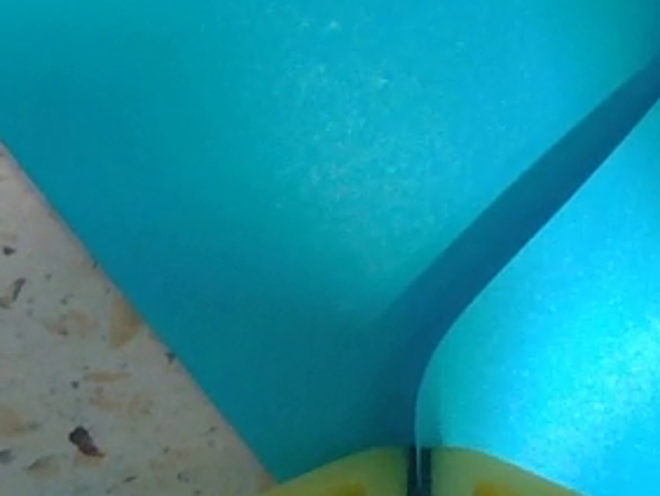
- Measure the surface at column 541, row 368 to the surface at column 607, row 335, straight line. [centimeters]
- approximately 0.8 cm
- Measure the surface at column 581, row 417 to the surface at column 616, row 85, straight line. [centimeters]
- approximately 3.5 cm
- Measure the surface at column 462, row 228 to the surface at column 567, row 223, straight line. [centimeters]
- approximately 1.1 cm
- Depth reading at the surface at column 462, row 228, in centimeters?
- approximately 9.0 cm
